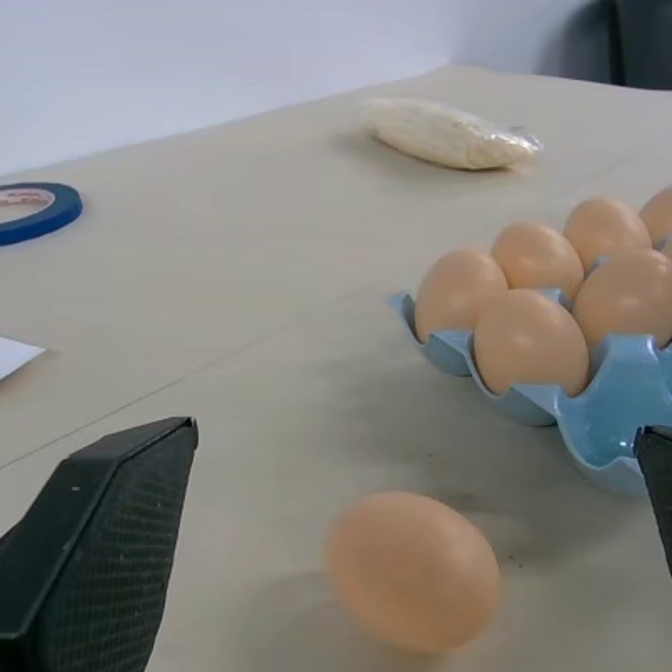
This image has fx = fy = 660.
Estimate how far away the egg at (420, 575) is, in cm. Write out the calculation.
Real span ≈ 4.7 cm
Edge pixels: (330, 530), (495, 613)
Span in pixels = sqrt((495 - 330)^2 + (613 - 530)^2) = 185 px
Distance from the camera = focal length * real span / span in pixels = 660 * 4.7 / 185 = 16.8 cm
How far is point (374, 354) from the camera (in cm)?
30.7
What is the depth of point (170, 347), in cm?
31.9
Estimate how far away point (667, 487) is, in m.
0.093
